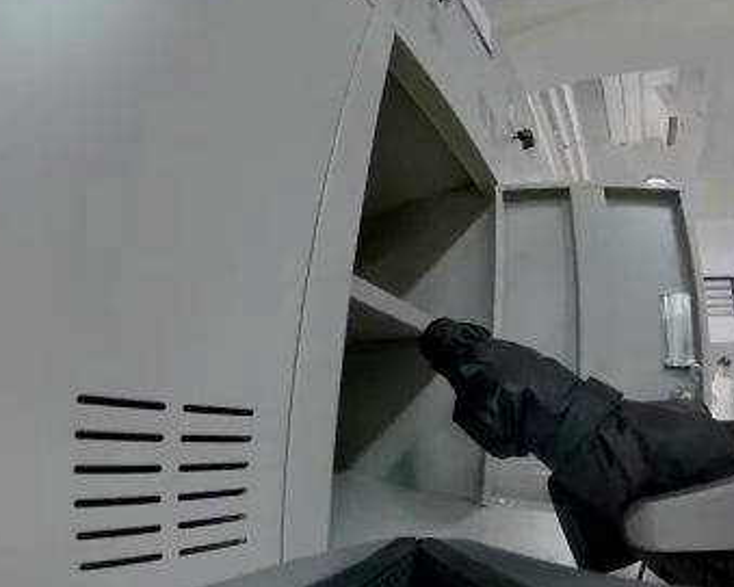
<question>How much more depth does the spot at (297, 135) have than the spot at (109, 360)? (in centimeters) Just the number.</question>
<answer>7.8</answer>
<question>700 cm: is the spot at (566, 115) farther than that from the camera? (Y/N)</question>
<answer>N</answer>
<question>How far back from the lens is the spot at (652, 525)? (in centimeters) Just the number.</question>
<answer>9.0</answer>
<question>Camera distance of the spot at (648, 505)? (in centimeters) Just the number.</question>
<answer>9.6</answer>
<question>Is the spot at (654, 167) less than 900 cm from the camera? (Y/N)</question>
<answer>Y</answer>
